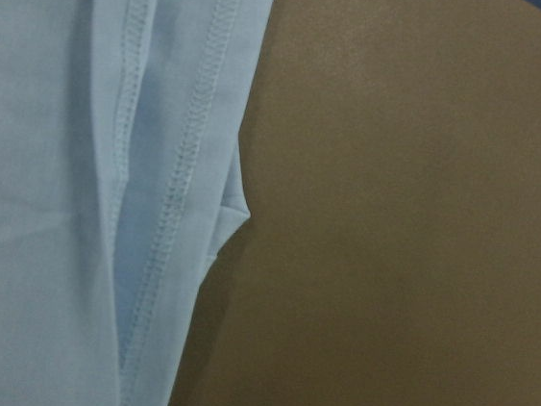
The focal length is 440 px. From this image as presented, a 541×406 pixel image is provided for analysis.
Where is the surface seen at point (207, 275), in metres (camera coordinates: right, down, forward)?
(-0.023, 0.026, 0.158)

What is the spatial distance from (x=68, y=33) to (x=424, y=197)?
14.3cm

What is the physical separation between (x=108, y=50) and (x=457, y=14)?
0.461 ft

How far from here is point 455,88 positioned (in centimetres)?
18.4

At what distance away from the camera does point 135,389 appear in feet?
0.495

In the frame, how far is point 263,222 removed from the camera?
164mm

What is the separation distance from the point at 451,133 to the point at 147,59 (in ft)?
0.402

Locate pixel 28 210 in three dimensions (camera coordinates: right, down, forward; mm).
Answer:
(-78, 2, 144)

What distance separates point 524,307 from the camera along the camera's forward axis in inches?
7.47

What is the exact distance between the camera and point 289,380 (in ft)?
0.540

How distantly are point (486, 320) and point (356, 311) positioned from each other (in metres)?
0.059

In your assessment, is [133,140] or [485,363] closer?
[133,140]

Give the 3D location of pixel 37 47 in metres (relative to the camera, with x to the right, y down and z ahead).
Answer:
(-0.076, -0.051, 0.145)

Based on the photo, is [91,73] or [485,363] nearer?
[91,73]

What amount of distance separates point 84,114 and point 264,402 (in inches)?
4.68

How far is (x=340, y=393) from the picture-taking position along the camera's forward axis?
0.169 meters

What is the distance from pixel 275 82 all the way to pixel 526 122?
113mm

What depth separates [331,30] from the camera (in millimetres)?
171

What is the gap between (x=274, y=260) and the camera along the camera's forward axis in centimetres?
16.4

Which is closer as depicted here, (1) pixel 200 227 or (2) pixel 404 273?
(1) pixel 200 227

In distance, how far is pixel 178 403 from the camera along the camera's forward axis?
0.155m
